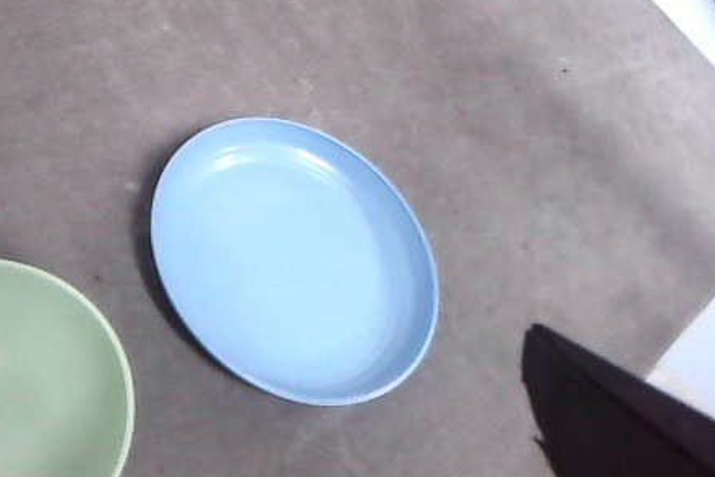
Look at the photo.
The distance from the camera to the blue plate is 486 mm.
The blue plate has a width of 199 mm.
